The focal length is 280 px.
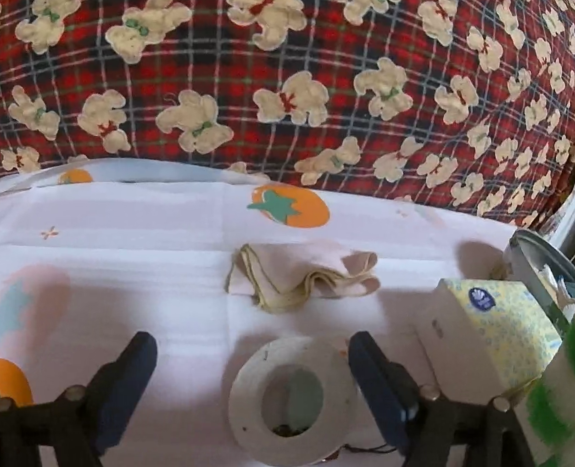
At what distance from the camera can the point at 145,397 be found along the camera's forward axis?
11.4 centimetres

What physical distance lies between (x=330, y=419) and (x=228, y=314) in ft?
0.324

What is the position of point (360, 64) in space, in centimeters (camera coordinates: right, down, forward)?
(7.9, -17.3, 24.4)

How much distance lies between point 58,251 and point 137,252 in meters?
0.075

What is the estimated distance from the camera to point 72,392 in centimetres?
5.4

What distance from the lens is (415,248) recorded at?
30.1cm

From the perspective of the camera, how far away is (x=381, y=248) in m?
0.283

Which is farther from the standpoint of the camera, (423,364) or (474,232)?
(474,232)

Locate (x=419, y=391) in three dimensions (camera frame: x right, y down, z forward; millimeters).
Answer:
(42, 46, 69)

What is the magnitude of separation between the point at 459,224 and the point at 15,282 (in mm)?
565

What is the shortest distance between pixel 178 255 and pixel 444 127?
0.349m

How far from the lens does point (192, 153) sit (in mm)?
281

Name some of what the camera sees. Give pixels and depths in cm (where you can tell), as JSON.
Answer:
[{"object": "white ring-shaped roll", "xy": [291, 402]}, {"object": "white tablecloth", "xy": [121, 269], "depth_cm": 18.2}, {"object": "round metal bin", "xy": [544, 259]}, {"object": "folded pale pink cloth", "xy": [300, 280], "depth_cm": 19.0}, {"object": "red plaid bear-print blanket", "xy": [259, 62], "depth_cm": 22.6}, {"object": "yellow tissue pack", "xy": [498, 328]}]

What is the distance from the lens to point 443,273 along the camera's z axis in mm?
272

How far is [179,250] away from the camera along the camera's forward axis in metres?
0.213

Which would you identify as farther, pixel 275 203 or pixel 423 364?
pixel 275 203

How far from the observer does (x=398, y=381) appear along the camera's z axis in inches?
2.91

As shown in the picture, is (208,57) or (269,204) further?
(269,204)
